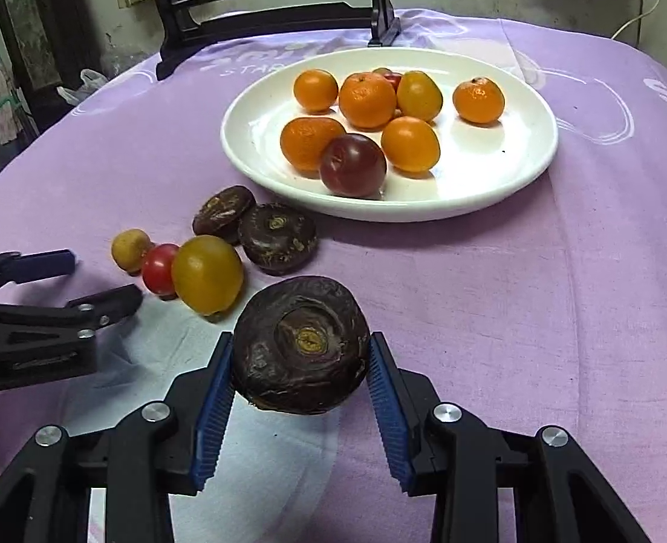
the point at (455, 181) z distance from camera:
22.9 cm
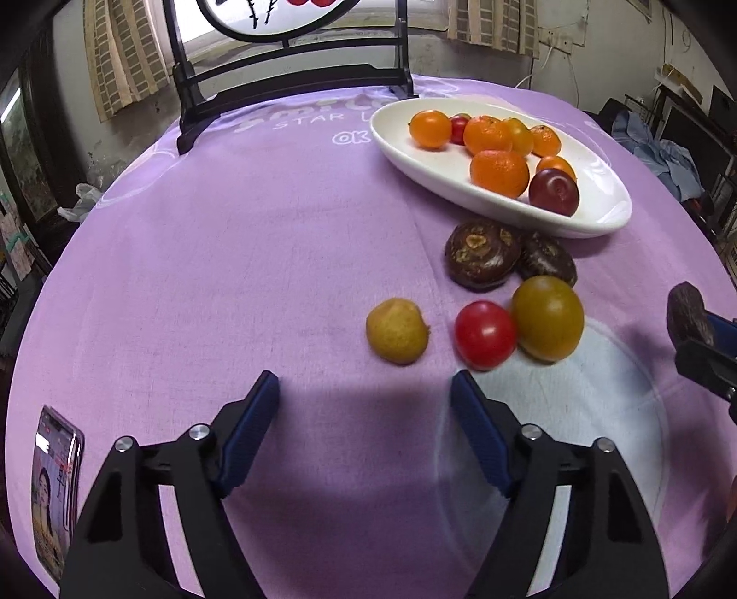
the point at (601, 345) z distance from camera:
12.0 cm
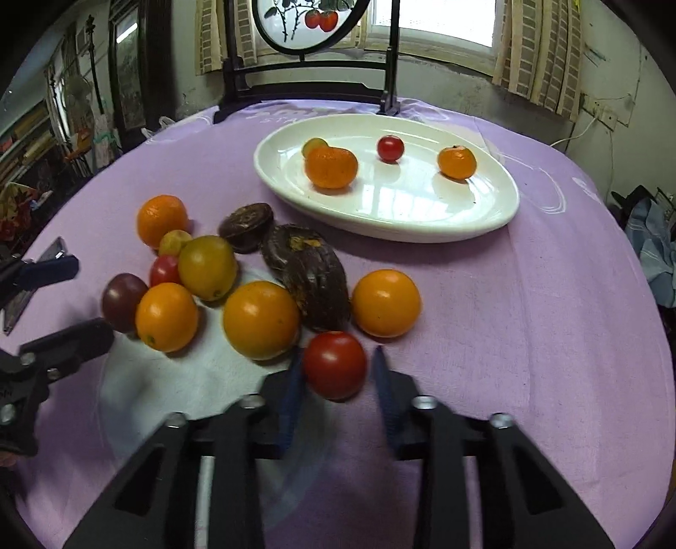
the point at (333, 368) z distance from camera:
10.3 cm
